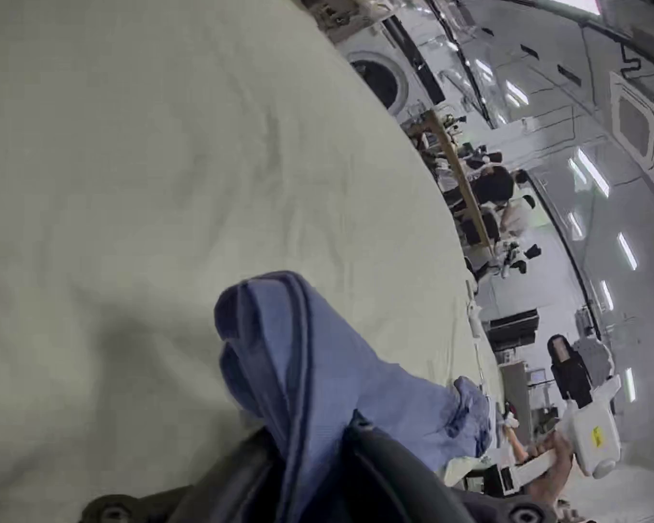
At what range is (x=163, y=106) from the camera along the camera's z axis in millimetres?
145

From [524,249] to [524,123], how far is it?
13.191ft

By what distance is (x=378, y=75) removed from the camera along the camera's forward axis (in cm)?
124.8

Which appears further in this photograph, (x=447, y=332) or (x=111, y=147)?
(x=447, y=332)

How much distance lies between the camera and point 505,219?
3249mm

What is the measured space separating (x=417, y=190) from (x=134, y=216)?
2.483 feet

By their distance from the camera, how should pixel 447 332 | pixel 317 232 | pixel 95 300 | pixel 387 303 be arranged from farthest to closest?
pixel 447 332 → pixel 387 303 → pixel 317 232 → pixel 95 300

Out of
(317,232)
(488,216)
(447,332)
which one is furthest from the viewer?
(488,216)

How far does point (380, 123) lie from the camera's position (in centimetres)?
69.1

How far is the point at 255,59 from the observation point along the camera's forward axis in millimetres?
261

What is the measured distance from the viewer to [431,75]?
119.1 centimetres

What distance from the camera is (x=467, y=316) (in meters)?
0.83

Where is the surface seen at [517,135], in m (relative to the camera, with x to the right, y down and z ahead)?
(4.607, -3.178, 5.205)

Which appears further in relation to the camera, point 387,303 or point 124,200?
point 387,303

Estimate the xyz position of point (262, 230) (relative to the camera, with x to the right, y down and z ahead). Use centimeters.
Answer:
(-4.7, -2.3, 19.4)

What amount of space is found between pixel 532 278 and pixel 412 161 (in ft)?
15.79

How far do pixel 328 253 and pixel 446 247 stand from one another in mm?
719

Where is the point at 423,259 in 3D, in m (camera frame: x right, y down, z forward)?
(0.201, -0.007, 0.548)

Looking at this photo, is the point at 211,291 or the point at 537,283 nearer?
the point at 211,291

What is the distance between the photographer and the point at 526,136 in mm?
5044

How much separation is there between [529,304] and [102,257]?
18.425 ft

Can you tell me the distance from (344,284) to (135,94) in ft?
0.78

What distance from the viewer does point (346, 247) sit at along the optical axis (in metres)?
0.29
